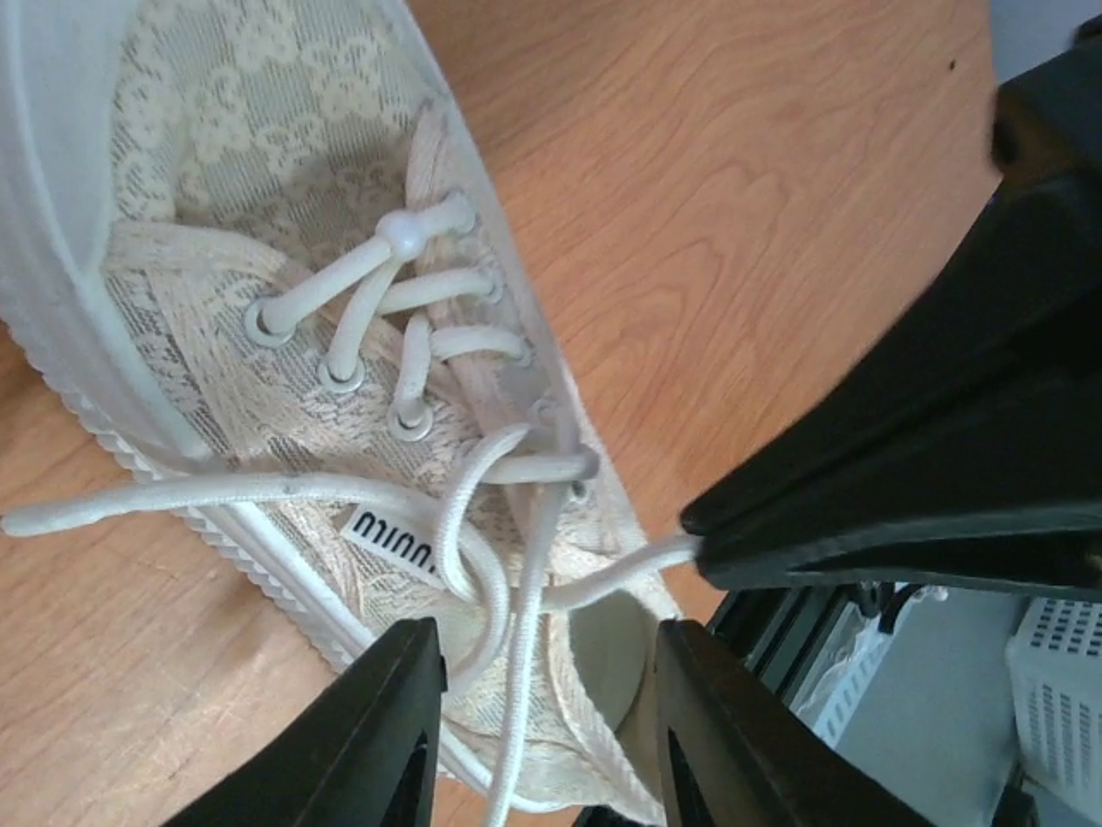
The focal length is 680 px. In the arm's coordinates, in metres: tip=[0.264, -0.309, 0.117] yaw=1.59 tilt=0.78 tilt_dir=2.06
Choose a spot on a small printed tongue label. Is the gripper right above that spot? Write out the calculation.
Small printed tongue label: pixel (400, 541)
Going straight down, the gripper lands at: (376, 568)
Gap right in the image ≈ 0.004 m
Gap up in the image ≈ 0.005 m
Image right, in the arm's axes = (cos(yaw), sin(yaw)) = (cos(1.59), sin(1.59)) = (-0.019, 1.000)
Image up, in the arm's axes = (-sin(yaw), cos(yaw)) = (-1.000, -0.019)
Move = gap right × image right + gap up × image up = 0.004 × (-0.019, 1.000) + 0.005 × (-1.000, -0.019) = (-0.005, 0.004) m
Target = tip + move = (0.264, -0.309) + (-0.005, 0.004) = (0.259, -0.305) m
Distance to move = √((-0.005)² + 0.004²) = 0.006 m
Lined up (within 0.02 m)? 0.006 < 0.02, so yes
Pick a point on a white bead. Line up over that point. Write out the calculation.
White bead: pixel (403, 228)
Going straight down, the gripper lands at: (376, 568)
Gap right in the image ≈ 0.006 m
Gap up in the image ≈ 0.066 m
Image right, in the arm's axes = (cos(yaw), sin(yaw)) = (cos(1.59), sin(1.59)) = (-0.019, 1.000)
Image up, in the arm's axes = (-sin(yaw), cos(yaw)) = (-1.000, -0.019)
Move = gap right × image right + gap up × image up = 0.006 × (-0.019, 1.000) + 0.066 × (-1.000, -0.019) = (-0.066, 0.005) m
Target = tip + move = (0.264, -0.309) + (-0.066, 0.005) = (0.198, -0.304) m
Distance to move = √((-0.066)² + 0.005²) = 0.066 m
Lined up already (within 0.02 m)? 0.066 ≥ 0.02, so no
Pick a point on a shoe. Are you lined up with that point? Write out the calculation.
Shoe: pixel (266, 283)
Going straight down, the gripper lands at: (376, 568)
Gap right in the image ≈ -0.016 m
Gap up in the image ≈ 0.055 m
Image right, in the arm's axes = (cos(yaw), sin(yaw)) = (cos(1.59), sin(1.59)) = (-0.019, 1.000)
Image up, in the arm's axes = (-sin(yaw), cos(yaw)) = (-1.000, -0.019)
Move = gap right × image right + gap up × image up = -0.016 × (-0.019, 1.000) + 0.055 × (-1.000, -0.019) = (-0.055, -0.017) m
Target = tip + move = (0.264, -0.309) + (-0.055, -0.017) = (0.209, -0.326) m
Distance to move = √((-0.055)² + (-0.017)²) = 0.058 m
Lined up (within 0.02 m)? 0.058 ≥ 0.02, so no
